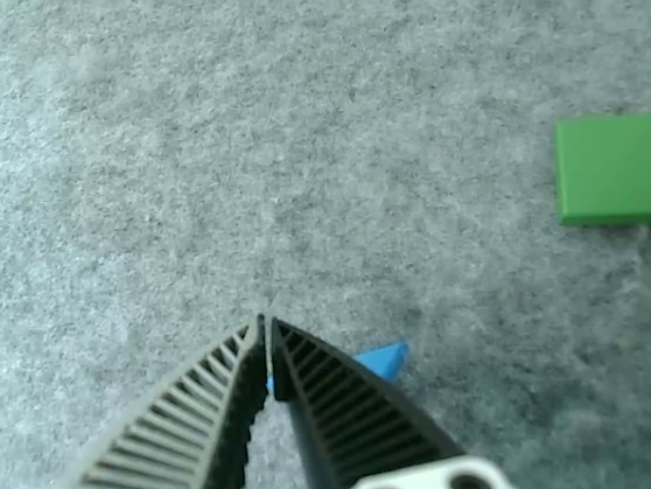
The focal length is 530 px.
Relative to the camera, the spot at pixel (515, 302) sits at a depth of 16.6 centimetres.
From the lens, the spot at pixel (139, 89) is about 24.2 centimetres away.
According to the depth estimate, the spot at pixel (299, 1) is 23.2 centimetres from the camera.
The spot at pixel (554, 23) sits 19.5 centimetres from the camera.
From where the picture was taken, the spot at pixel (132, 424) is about 9.1 centimetres away.
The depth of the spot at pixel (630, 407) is 14.9 centimetres.
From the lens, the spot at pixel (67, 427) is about 19.4 centimetres away.
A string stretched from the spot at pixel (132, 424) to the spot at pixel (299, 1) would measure 19.9 centimetres.
